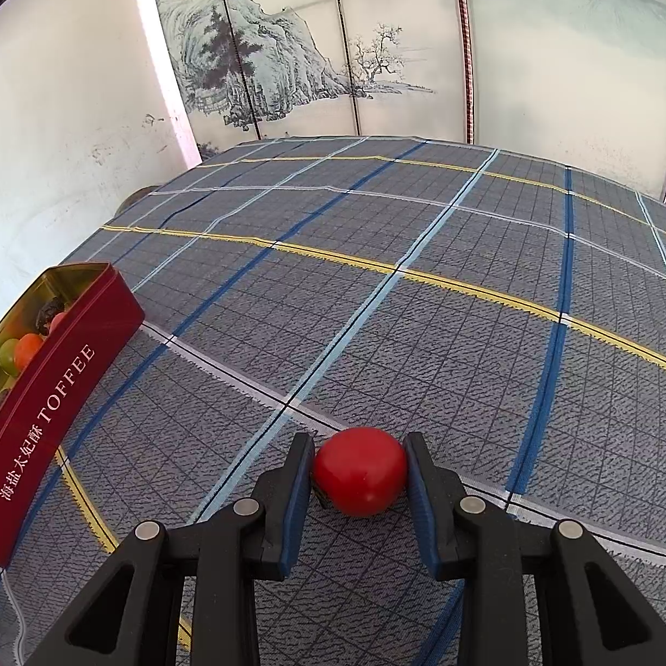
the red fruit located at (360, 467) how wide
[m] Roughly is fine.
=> 0.03 meters
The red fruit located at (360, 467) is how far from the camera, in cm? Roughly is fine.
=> 10 centimeters
